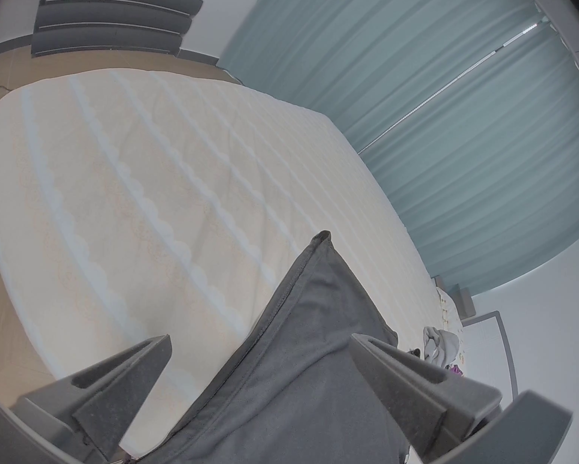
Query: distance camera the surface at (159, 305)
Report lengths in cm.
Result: 13.3 cm
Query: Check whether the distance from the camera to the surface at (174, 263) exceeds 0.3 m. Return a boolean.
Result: false
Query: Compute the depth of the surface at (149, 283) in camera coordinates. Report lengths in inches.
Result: 5.3 in
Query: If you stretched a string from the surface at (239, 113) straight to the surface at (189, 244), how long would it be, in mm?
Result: 339 mm
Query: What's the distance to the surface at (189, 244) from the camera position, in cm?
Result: 17.7 cm
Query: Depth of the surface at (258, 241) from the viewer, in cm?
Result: 24.3 cm
